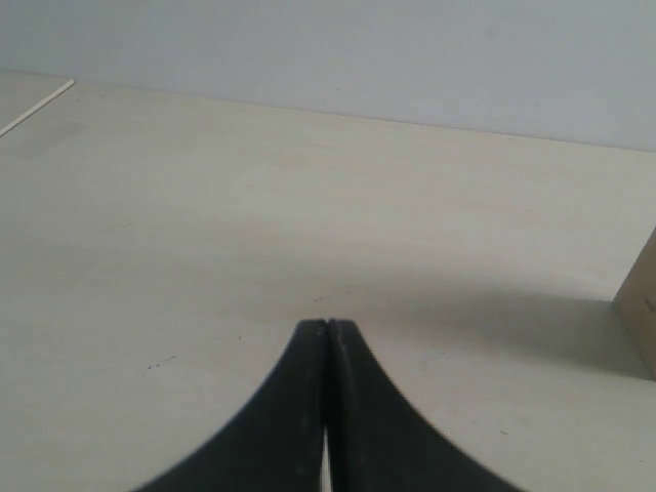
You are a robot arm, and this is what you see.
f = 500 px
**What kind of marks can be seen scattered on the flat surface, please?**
Small dark scratch-like marks

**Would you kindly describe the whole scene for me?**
A broad, pale surface fills most of the view, with a plain light grey area beyond its far edge. A brown boxy object is partly visible at the right, casting a soft shadow, and a thin whitish strip lies at the upper left. Two dark, tapering gripper parts meet near the bottom centre.

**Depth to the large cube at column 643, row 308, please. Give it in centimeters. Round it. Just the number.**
37

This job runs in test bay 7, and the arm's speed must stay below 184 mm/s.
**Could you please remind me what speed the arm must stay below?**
184 mm/s

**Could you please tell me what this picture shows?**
It shows a mostly empty, pale beige surface with dark gripper parts at the bottom edge and part of a brown boxy object at the right.

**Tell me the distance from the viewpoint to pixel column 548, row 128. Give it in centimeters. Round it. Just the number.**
64

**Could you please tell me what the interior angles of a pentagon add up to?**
The interior angles of a pentagon add up to 540 degrees.

